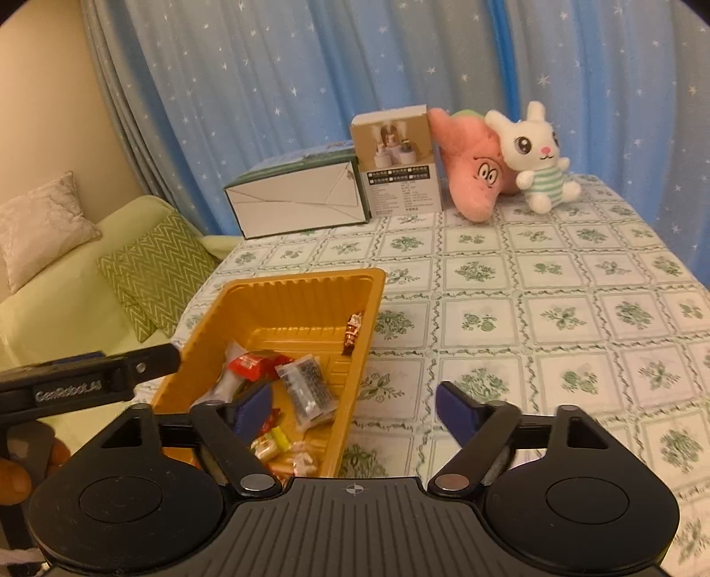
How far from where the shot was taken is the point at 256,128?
3.068 ft

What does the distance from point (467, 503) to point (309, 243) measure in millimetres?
562

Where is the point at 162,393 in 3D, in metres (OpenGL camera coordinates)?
(-0.195, -0.087, -0.291)

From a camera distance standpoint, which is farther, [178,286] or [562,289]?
[178,286]

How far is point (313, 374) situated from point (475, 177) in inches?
16.11

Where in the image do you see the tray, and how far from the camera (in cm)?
(302, 280), 38.3 cm

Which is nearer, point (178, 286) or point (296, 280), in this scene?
point (296, 280)

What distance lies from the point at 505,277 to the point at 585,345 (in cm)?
13.8

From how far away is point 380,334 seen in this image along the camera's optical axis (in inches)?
14.77

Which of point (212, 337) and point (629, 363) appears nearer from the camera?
point (629, 363)

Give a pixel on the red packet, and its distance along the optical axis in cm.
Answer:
(251, 364), 32.9 cm

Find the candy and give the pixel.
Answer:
(354, 333)

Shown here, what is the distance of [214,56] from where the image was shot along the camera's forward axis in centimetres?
78.6

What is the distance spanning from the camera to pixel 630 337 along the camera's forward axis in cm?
26.6

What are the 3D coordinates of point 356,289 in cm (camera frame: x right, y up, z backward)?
(0.3, 2.0, -37.0)

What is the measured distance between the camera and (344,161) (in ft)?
1.73

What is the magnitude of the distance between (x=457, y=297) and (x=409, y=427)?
17.6 centimetres

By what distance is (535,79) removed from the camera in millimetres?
491

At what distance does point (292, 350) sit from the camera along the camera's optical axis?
1.279 ft

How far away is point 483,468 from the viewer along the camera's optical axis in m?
0.06
